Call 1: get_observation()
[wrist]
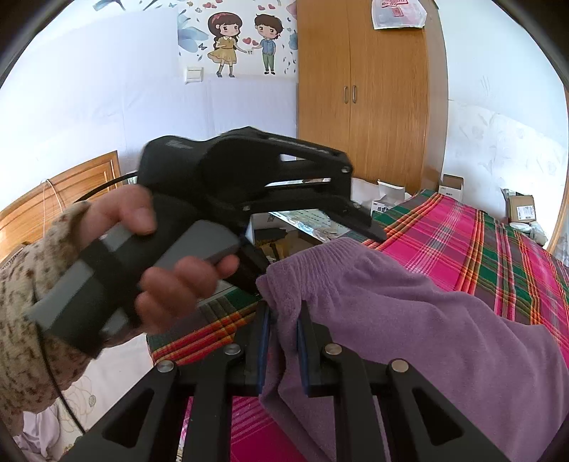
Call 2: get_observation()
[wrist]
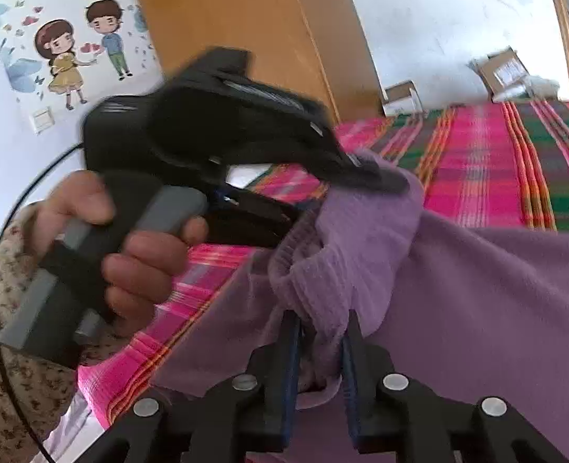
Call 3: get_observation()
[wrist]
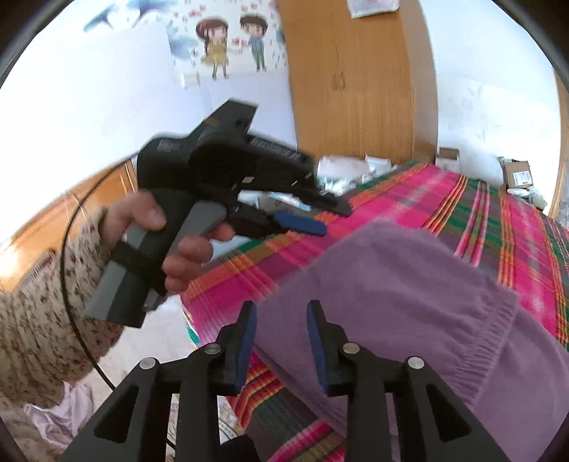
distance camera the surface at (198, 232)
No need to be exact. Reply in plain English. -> Approximately 142 millimetres.
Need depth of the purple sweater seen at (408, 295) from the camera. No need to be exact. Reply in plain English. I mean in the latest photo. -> Roughly 162 millimetres from the viewpoint.
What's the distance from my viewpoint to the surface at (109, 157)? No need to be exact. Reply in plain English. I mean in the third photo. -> 770 millimetres or so.
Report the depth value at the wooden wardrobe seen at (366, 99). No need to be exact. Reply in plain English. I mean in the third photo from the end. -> Maybe 821 millimetres.
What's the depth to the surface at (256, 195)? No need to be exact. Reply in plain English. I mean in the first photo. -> 138 millimetres, roughly.
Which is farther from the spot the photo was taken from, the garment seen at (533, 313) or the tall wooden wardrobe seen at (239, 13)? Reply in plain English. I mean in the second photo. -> My answer is the tall wooden wardrobe.
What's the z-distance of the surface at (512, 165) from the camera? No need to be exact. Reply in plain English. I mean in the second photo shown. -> Roughly 303 millimetres from the viewpoint.
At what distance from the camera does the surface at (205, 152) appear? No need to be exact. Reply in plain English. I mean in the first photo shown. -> Close to 105 millimetres.
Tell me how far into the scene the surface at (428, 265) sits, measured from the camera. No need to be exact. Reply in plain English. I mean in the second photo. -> 190 millimetres or so.
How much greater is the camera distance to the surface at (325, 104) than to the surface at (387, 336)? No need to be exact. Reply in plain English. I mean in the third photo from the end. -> by 878 millimetres
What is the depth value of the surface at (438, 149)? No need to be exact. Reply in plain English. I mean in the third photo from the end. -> Roughly 896 millimetres from the viewpoint.
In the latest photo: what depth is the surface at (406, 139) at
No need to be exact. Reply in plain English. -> Looks like 823 millimetres.
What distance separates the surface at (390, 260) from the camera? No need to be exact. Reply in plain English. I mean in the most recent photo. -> Around 202 millimetres.
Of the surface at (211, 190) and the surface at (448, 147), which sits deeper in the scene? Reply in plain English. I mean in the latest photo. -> The surface at (448, 147), it's more distant.
